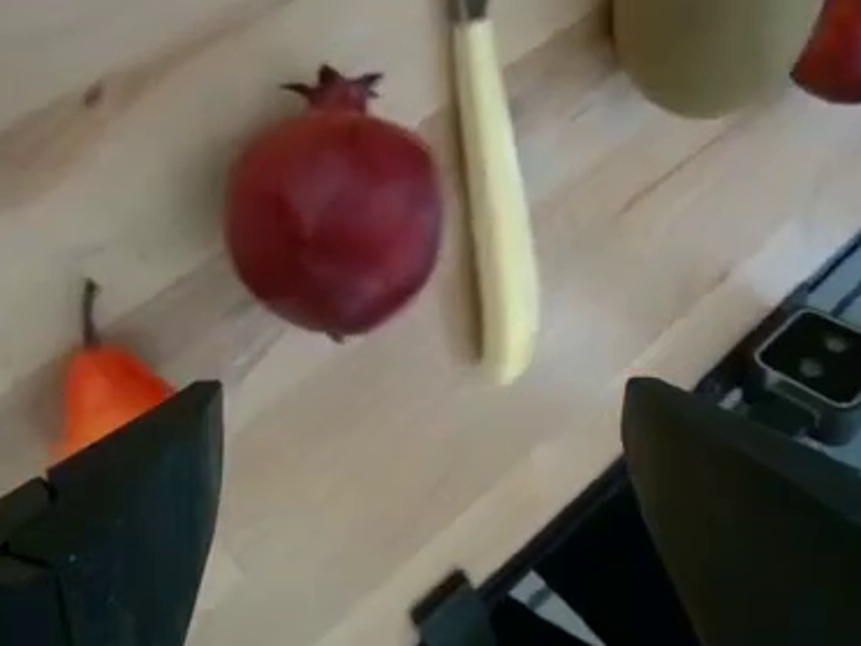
Q1. To have a horizontal scan of the image reach the cream handle only after the pomegranate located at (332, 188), should it begin at the right or left edge?
[a] left [b] right
A1. [a] left

Q2. To put the cream handle on the opposite side of the pomegranate in the camera's view, should it be moved right or left?
[a] right [b] left
A2. [b] left

